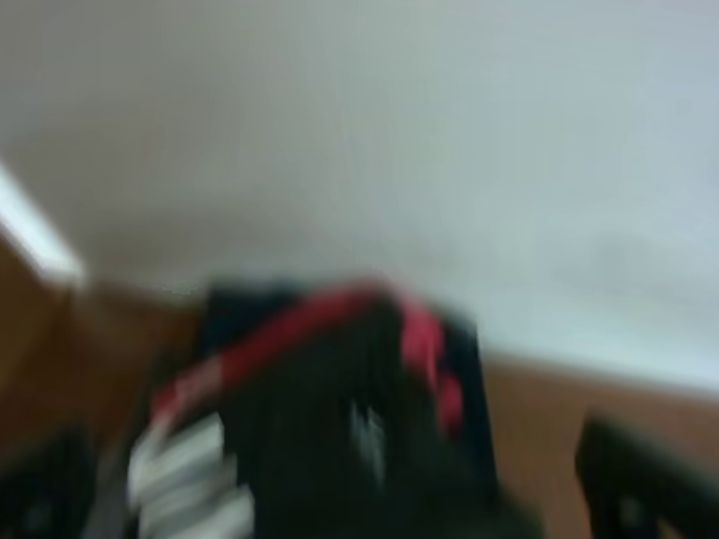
1. How far is the dark garment located at (x=240, y=309) laterally from where the fingertips are in metres? A rough figure will do.
left: 0.09
2. If the hand keeps moving straight where it points, how far until the fingertips are level with the dark garment located at (x=240, y=309) in metres? A rough figure will do. Leave out the unit.
0.32
